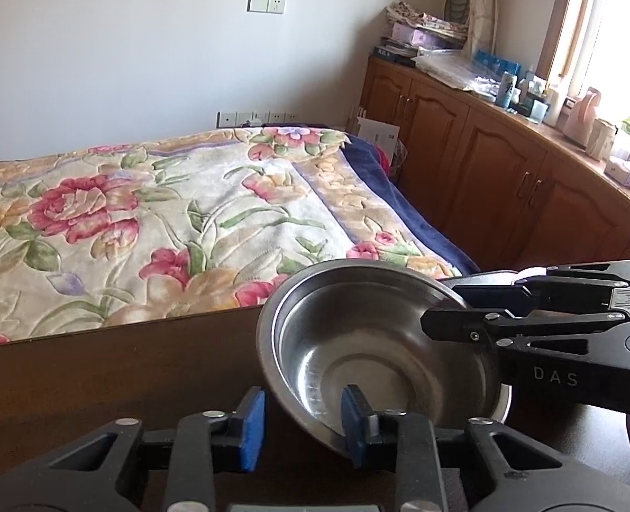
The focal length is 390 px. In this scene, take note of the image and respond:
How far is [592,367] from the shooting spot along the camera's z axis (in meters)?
0.115

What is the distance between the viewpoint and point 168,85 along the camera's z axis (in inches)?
63.02

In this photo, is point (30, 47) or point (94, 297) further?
point (30, 47)

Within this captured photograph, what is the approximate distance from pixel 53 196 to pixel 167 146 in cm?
37.1

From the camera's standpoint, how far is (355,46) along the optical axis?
1.831m

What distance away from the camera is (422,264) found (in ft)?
2.588

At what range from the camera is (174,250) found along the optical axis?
70.0 centimetres

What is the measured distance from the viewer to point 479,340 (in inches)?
7.08

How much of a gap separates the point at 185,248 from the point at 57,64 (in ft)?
4.400

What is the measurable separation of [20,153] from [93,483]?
77.85 inches

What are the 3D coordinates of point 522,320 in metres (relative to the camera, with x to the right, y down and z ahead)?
(0.096, 0.027, 0.162)

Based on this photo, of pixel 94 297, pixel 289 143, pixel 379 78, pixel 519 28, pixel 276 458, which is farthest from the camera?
pixel 379 78

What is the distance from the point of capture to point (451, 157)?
1.504m

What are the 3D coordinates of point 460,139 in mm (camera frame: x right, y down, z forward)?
(572, -472, 1444)

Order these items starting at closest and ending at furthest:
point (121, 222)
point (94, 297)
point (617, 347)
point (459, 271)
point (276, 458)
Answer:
1. point (617, 347)
2. point (276, 458)
3. point (94, 297)
4. point (121, 222)
5. point (459, 271)

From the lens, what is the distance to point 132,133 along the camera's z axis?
5.436 ft

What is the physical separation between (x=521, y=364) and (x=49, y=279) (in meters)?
0.698

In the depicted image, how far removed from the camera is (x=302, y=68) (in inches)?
71.40

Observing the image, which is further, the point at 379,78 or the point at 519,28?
the point at 379,78

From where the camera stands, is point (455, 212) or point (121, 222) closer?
point (121, 222)

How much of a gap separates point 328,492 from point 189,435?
0.345ft

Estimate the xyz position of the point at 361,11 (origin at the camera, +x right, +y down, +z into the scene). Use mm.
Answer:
(235, -1253, 1718)

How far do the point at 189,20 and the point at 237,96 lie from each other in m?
0.457
